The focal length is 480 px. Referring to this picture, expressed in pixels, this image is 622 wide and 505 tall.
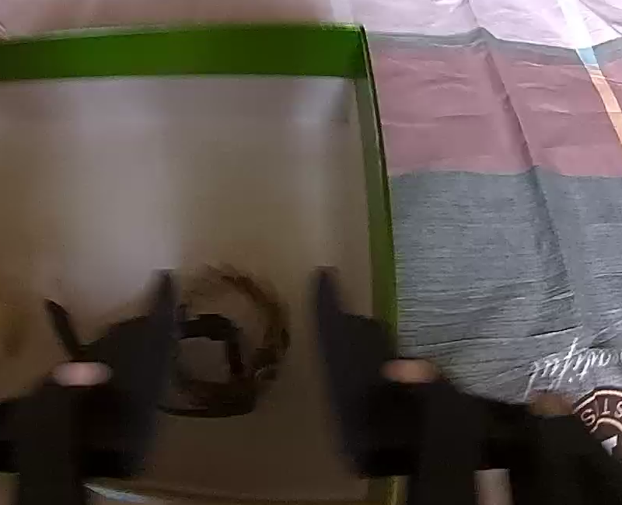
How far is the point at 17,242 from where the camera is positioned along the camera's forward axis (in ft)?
0.743

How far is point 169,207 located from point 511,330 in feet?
0.609

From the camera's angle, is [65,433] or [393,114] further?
[393,114]

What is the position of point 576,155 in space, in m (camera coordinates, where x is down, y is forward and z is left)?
(-0.053, 0.269, -0.171)

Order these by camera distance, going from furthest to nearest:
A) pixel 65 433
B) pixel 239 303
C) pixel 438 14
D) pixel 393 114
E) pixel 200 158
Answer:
pixel 438 14, pixel 393 114, pixel 200 158, pixel 239 303, pixel 65 433

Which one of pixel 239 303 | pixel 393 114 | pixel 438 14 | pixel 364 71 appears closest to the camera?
pixel 364 71

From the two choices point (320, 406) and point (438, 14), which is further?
point (438, 14)

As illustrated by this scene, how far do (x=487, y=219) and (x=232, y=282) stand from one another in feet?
0.452

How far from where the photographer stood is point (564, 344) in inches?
8.57

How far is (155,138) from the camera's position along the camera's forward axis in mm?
259

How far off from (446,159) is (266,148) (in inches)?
4.06

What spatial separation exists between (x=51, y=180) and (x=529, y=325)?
27.0 centimetres

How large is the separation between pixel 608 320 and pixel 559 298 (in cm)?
3.4

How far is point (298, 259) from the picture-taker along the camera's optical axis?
234 mm

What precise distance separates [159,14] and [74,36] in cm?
13.6

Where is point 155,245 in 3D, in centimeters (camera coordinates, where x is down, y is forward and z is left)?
(-0.2, 23.3, 7.7)

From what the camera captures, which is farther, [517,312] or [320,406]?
[517,312]

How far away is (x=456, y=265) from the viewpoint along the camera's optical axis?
236mm

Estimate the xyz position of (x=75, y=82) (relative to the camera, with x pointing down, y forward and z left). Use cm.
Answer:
(-9.1, 22.9, 12.9)

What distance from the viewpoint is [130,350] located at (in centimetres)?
8.5

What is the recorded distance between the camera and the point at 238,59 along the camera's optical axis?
222 millimetres

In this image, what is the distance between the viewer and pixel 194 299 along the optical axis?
0.222 m

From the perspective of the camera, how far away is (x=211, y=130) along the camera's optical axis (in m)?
0.261
